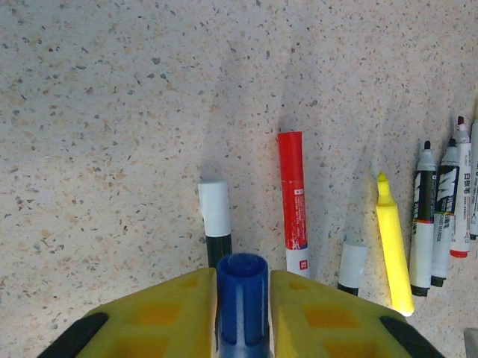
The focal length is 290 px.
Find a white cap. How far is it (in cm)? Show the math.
Position in the image: (213, 190)
Opposite edges: (212, 180), (217, 236)
Apparent size = sqrt((217 - 212)^2 + (236 - 180)^2) = 56 px
Real size: about 3.1 cm
Depth = focal length * real size / apparent size = 290 * 3.1 / 56 = 16.1 cm
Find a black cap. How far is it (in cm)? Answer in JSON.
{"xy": [437, 281], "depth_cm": 25.2}
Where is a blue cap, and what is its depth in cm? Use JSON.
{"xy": [243, 272], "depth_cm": 8.9}
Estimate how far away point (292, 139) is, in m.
0.182
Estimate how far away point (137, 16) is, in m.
0.154
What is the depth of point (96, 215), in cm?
15.0
